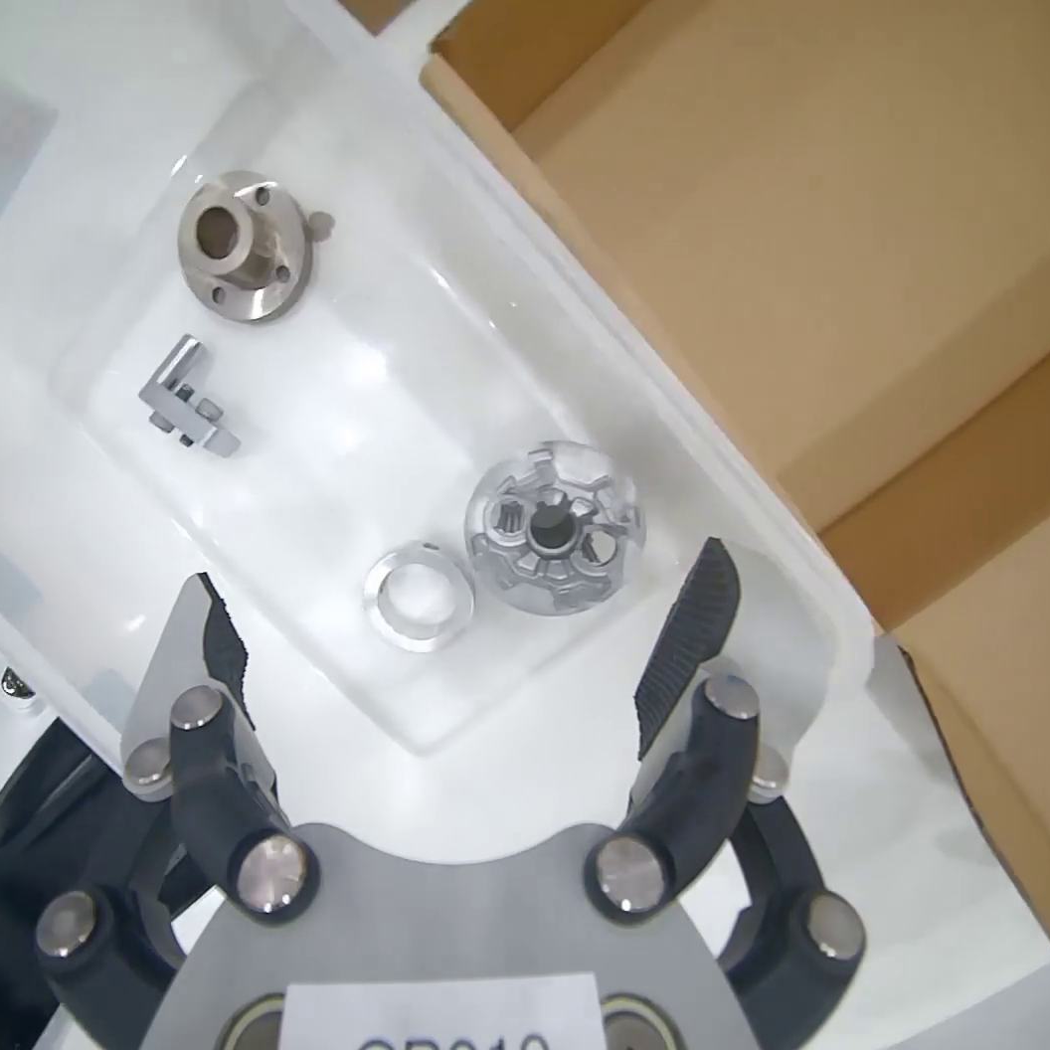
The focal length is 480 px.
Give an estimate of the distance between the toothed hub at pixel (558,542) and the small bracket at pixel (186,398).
7.1 inches
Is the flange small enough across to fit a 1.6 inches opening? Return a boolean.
false
